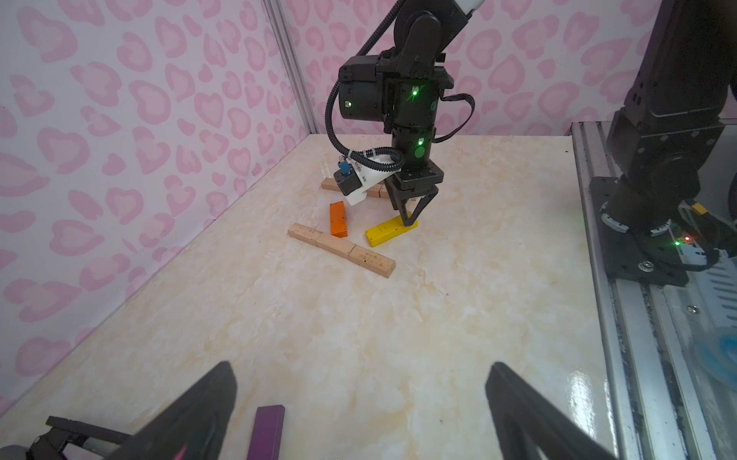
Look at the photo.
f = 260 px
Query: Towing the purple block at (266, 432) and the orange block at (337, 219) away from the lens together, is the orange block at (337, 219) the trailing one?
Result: no
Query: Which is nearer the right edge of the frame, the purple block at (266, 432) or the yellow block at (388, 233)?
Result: the yellow block
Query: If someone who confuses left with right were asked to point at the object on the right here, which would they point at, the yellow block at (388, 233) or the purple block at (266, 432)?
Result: the purple block
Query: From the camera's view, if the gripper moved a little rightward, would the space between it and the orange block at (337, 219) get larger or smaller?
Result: larger
